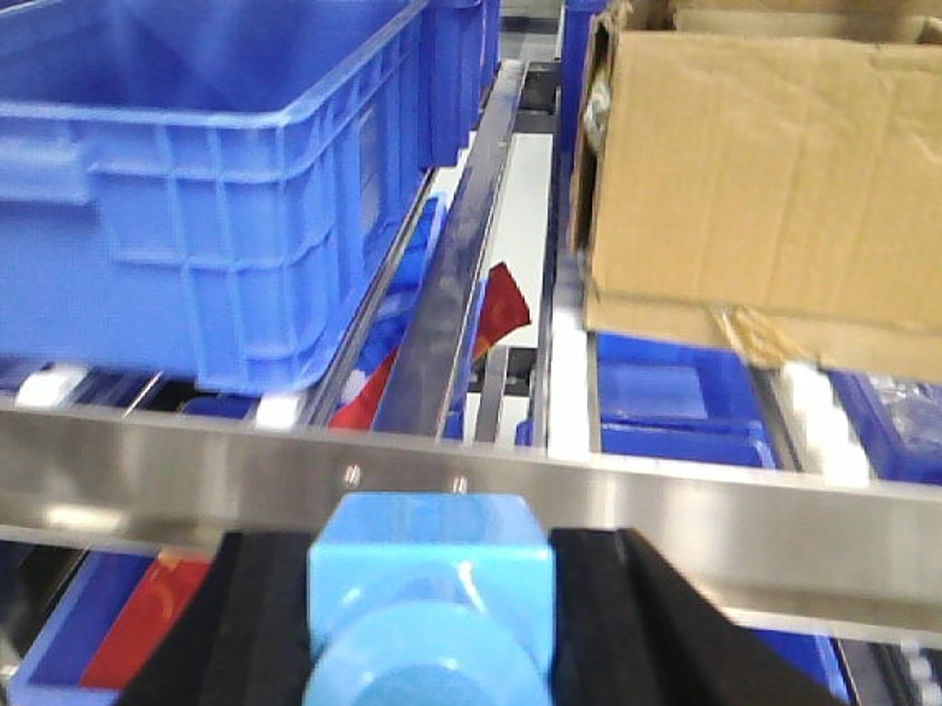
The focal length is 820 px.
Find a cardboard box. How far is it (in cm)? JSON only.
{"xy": [774, 165], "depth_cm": 46.4}
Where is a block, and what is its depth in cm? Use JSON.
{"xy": [428, 611], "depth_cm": 9.5}
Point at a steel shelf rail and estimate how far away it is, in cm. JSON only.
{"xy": [98, 447], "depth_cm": 45.6}
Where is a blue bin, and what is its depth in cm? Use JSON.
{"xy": [147, 165], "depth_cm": 42.3}
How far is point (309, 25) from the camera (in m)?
0.75
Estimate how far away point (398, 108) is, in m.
0.68
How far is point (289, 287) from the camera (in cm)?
45.7
